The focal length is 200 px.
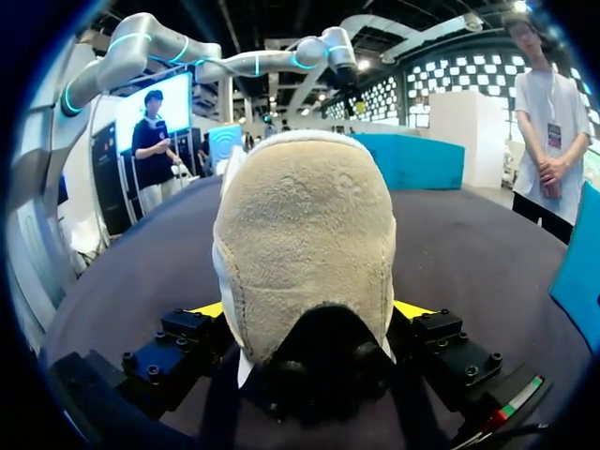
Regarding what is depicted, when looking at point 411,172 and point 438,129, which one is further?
point 438,129

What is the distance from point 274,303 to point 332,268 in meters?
0.018

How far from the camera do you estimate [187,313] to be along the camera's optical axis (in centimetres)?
7.4

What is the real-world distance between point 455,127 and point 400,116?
1805 millimetres

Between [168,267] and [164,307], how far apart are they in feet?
0.238

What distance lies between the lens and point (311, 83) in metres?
5.465

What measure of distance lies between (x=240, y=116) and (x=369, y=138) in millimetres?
6925

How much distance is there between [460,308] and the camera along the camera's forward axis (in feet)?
0.403

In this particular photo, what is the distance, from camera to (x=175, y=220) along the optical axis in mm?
332

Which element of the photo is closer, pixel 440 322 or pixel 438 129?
pixel 440 322

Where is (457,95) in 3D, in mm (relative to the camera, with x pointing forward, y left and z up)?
(3156, -3735, 3513)

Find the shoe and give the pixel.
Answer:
(301, 234)

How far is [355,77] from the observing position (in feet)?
1.731

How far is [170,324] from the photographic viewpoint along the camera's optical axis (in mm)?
62

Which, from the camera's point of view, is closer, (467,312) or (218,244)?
(218,244)

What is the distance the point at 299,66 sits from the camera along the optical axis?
1.907 ft

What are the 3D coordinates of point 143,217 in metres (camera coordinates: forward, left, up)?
(0.378, 0.447, 0.035)

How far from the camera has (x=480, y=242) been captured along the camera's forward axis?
0.694ft
